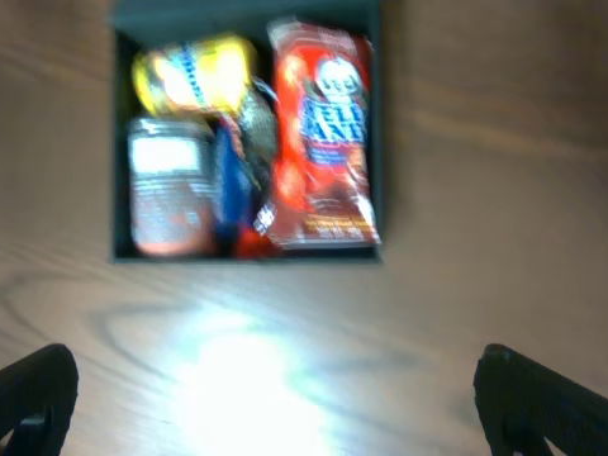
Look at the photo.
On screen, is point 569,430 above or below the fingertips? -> below
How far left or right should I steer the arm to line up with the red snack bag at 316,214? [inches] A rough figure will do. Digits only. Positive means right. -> 1
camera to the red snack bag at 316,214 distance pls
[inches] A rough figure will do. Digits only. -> 10
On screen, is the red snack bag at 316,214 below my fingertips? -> no
